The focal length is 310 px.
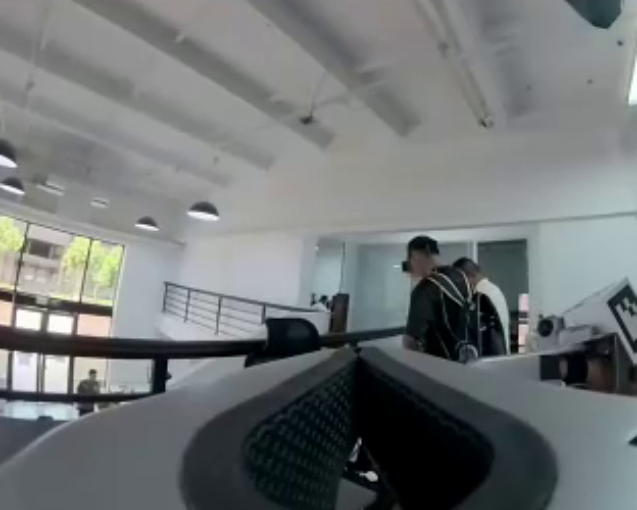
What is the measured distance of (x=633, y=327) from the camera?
0.624 feet

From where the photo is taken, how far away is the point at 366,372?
105mm

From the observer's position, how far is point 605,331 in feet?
0.65

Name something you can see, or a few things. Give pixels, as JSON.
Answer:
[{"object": "black railing", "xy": [19, 335]}]

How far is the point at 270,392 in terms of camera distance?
0.09 m
